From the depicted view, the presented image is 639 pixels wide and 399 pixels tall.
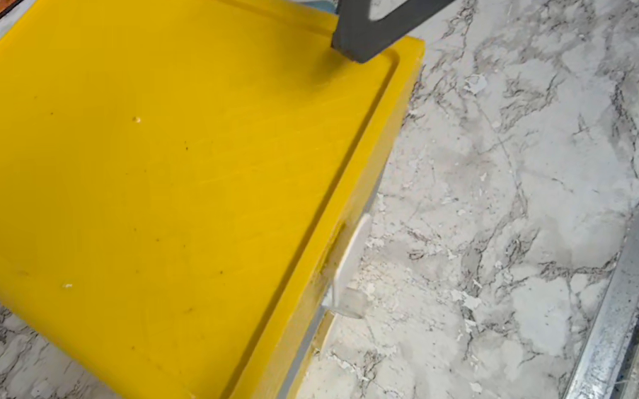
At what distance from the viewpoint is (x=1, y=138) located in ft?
0.637

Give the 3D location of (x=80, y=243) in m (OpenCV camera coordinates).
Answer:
(-0.095, 0.017, 0.176)

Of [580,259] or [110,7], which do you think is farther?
[580,259]

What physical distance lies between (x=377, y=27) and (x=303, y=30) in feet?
0.203

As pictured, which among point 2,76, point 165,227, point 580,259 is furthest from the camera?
point 580,259

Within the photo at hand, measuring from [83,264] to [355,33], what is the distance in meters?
0.134

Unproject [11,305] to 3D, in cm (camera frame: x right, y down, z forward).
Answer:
(-11.8, 3.9, 16.5)

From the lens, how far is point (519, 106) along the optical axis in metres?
0.506

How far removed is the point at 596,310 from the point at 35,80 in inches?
16.48

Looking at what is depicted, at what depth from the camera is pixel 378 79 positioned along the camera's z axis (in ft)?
0.732

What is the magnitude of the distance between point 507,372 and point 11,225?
35.0 centimetres

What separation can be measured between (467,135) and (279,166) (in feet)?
1.067

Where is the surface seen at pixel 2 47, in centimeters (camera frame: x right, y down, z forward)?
(-16.8, -7.6, 21.9)

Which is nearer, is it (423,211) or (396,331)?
(396,331)

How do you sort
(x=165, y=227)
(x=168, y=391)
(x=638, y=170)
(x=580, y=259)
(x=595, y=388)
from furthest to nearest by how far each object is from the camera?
1. (x=638, y=170)
2. (x=580, y=259)
3. (x=595, y=388)
4. (x=165, y=227)
5. (x=168, y=391)

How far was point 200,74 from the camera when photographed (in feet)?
0.720

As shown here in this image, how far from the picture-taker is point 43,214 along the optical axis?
0.180 meters

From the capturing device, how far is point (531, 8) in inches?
22.38

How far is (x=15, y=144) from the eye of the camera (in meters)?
0.194

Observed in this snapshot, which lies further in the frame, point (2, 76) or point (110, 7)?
point (110, 7)

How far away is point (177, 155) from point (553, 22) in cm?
49.1

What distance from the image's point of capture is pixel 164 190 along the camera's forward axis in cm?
19.1

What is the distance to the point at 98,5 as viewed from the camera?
0.237 metres
